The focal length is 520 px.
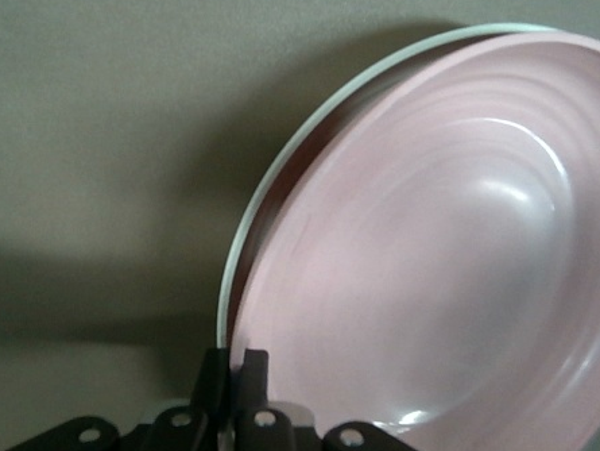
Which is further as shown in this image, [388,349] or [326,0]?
[388,349]

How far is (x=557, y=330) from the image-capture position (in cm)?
22.4

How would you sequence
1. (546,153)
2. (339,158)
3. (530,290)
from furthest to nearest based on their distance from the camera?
(530,290) → (546,153) → (339,158)

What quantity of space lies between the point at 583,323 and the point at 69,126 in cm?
21.2

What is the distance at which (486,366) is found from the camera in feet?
0.73

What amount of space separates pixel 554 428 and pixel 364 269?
0.12 meters

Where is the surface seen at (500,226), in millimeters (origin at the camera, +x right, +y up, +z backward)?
(74, 0, -198)

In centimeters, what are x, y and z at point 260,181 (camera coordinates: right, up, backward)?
(-1.3, 1.5, -17.6)

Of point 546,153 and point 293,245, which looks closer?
point 293,245

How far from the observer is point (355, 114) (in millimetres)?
155

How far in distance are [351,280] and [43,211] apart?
10.3 cm

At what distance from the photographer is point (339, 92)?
0.17 meters

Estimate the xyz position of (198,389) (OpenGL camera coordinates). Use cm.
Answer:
(-2.6, -4.2, -13.6)

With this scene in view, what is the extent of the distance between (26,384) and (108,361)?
28mm

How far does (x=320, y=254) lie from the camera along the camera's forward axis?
17.4cm

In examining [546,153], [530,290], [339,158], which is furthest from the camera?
[530,290]

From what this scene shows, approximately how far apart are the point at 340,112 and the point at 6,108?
100mm

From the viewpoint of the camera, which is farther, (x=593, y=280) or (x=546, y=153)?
(x=593, y=280)

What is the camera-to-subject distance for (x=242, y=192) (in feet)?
0.58

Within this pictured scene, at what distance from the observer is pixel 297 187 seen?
6.09 inches

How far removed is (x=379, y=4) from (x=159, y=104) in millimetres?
80

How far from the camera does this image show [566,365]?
0.744 ft

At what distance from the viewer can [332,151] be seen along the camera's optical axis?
15.1cm
